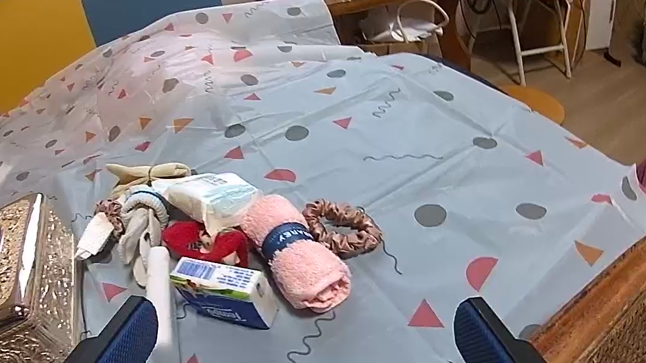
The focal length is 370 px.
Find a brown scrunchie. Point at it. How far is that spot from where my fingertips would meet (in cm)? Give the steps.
Where the fingertips would meet: at (307, 291), depth ~ 12.9 cm
Brown scrunchie: at (365, 237), depth ~ 31.6 cm
Forward = object depth - fingertip depth = 31.6 - 12.9 = 18.7 cm
Right of the fingertips ~ 5.2 cm
Down from the fingertips ~ 0.6 cm
Total distance = sqrt(forward**2 + right**2 + down**2) = sqrt(18.7**2 + 5.2**2 + 0.6**2) = 19.4 cm
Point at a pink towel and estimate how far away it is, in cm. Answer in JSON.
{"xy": [311, 276], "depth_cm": 27.4}
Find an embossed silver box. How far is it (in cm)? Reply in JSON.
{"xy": [16, 309], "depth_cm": 21.5}
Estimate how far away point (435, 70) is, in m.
0.555
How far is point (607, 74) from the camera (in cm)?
143.8
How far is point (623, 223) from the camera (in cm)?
27.4
